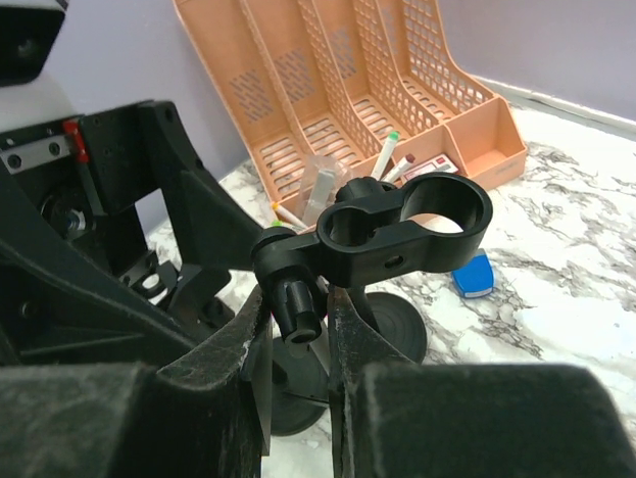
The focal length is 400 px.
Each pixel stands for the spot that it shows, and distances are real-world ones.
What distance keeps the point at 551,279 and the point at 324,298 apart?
0.406 meters

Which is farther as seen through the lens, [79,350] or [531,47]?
[531,47]

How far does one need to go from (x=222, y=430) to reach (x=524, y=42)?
70.0 cm

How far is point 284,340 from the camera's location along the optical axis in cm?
11.3

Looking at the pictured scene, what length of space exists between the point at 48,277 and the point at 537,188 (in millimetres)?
537

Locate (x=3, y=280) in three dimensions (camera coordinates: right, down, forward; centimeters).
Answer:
(-11.8, 1.6, 15.0)

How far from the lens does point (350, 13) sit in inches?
24.46

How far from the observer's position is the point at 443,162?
527mm

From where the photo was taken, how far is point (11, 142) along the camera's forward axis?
6.61 inches

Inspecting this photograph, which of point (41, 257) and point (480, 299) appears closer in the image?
point (41, 257)

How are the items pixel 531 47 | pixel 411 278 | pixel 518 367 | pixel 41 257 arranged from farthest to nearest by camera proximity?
pixel 531 47, pixel 411 278, pixel 41 257, pixel 518 367

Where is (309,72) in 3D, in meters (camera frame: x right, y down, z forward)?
(-0.014, -0.278, 0.667)

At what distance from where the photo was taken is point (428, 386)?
32 mm

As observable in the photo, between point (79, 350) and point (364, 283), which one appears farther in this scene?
point (79, 350)

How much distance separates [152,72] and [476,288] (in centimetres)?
54.9

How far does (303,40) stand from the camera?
0.628 m

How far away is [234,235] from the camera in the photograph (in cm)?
23.8

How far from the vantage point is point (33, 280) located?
0.156 m

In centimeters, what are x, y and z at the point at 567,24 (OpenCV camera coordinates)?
(33.3, -28.7, 52.4)

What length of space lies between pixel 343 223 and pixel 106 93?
1.944 feet

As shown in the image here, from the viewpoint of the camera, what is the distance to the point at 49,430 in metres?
0.031

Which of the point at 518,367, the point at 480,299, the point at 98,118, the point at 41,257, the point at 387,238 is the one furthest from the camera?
the point at 480,299

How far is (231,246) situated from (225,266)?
16 mm
